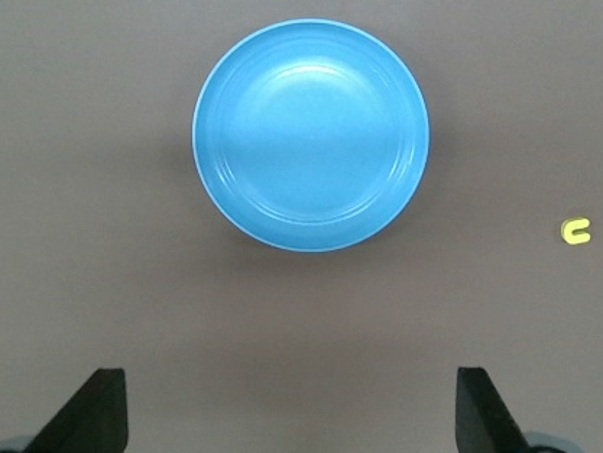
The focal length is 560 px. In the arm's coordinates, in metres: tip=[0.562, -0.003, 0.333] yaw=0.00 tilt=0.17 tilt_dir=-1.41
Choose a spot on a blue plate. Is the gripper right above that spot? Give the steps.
Blue plate: at (313, 129)
Going straight down, the gripper lands at: (304, 143)
Error right in the image ~ 0.007 m
Error up in the image ~ 0.011 m
Image right, in the arm's axes = (cos(yaw), sin(yaw)) = (cos(0.00), sin(0.00)) = (1.000, 0.000)
Image up, in the arm's axes = (-sin(yaw), cos(yaw)) = (0.000, 1.000)
Move = error right * image right + error up * image up = 0.007 * (1.000, 0.000) + 0.011 * (0.000, 1.000) = (0.007, 0.011) m
Goal = tip + move = (0.562, -0.003) + (0.007, 0.011) = (0.569, 0.008) m
Length of the move = sqrt(0.007**2 + 0.011**2) = 0.013 m
Lined up (within 0.02 m)? 0.013 < 0.02, so yes
